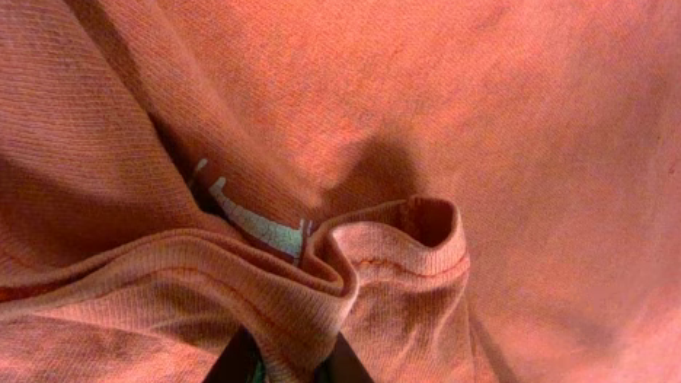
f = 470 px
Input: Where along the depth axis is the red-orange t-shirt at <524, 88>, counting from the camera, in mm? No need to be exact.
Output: about 125 mm
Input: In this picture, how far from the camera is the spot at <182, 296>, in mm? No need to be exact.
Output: about 86 mm
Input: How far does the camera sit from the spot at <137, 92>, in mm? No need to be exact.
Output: about 77 mm
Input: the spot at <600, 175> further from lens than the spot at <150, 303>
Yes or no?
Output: yes
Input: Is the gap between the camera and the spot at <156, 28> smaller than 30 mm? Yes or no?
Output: no
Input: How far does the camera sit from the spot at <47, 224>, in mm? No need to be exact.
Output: about 75 mm
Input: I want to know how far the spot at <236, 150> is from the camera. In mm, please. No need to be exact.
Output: about 88 mm
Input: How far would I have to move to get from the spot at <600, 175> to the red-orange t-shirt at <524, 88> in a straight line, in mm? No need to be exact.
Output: about 49 mm
